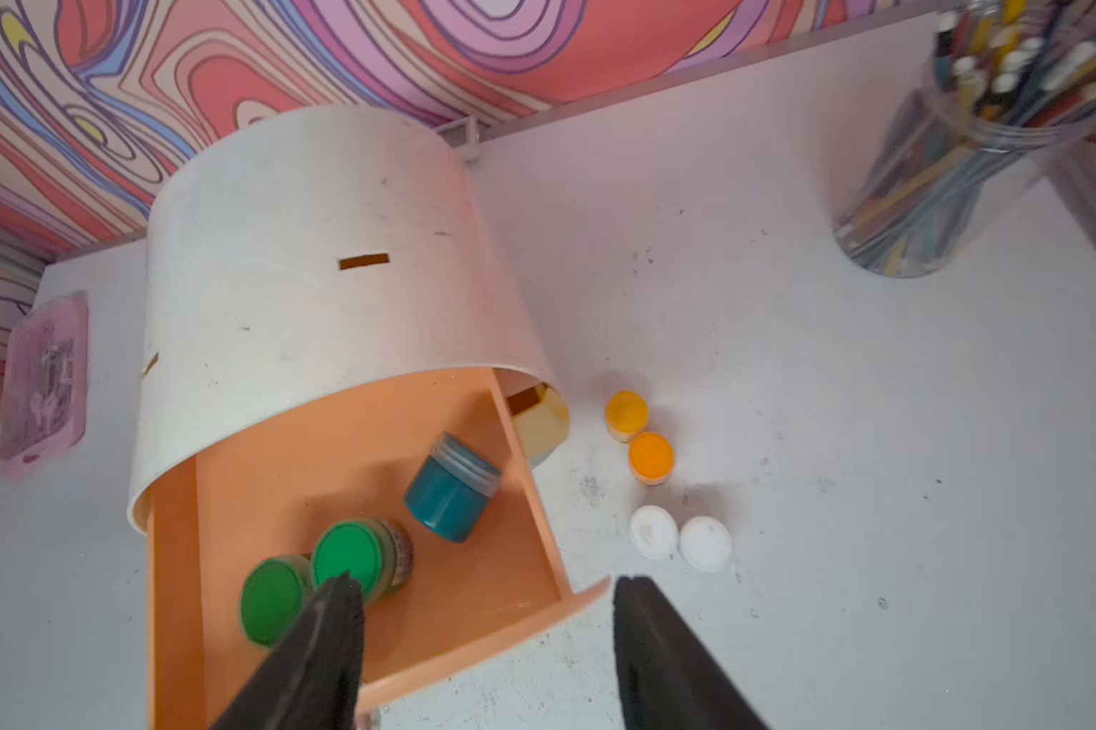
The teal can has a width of 0.036 m.
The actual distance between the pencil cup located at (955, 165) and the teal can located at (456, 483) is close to 0.334 m.
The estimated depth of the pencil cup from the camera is 0.281 m.
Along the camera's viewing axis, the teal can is 0.226 m out.
